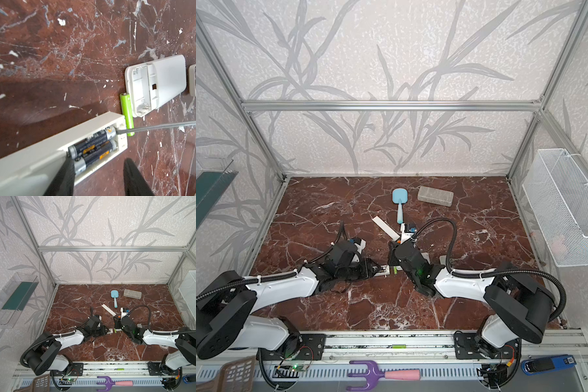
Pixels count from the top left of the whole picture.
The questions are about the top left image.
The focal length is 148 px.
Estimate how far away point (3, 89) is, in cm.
9.1
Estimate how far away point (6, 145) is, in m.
0.093
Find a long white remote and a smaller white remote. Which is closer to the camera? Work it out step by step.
Long white remote: pixel (15, 166), depth: about 8.3 cm
Smaller white remote: pixel (161, 82), depth: about 17.7 cm
Comparison: 8.3 < 17.7
Closer to the camera: long white remote
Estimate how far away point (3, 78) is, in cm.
9.1
